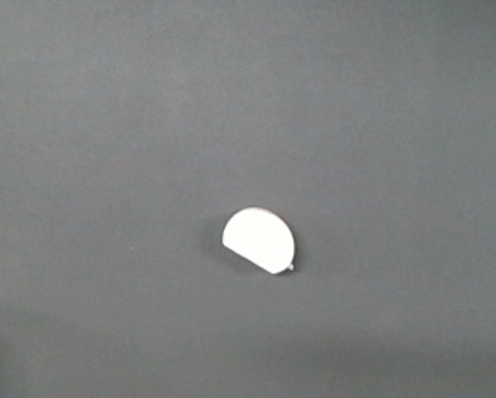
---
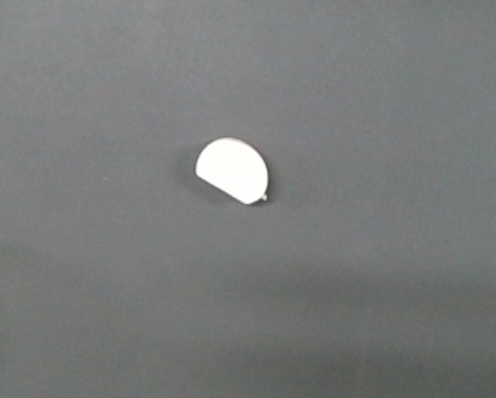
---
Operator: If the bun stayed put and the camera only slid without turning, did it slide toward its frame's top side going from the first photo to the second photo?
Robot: No.
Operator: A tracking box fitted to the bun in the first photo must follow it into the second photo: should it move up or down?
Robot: Up.
